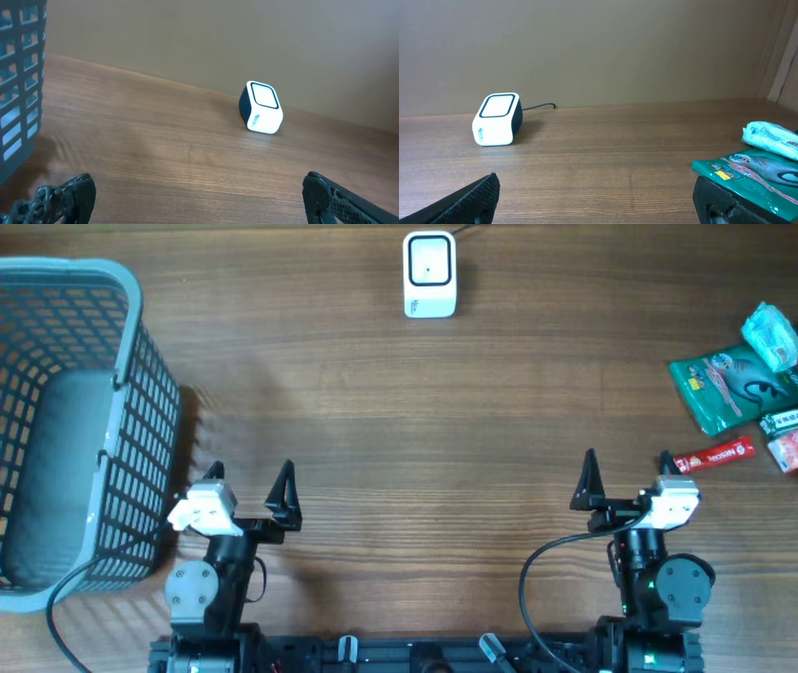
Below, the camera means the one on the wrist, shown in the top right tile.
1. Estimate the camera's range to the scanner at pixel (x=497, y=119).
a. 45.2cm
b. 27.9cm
a. 45.2cm
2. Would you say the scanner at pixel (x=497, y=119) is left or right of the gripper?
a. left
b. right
a. left
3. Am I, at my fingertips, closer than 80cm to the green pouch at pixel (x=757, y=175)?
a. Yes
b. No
a. Yes
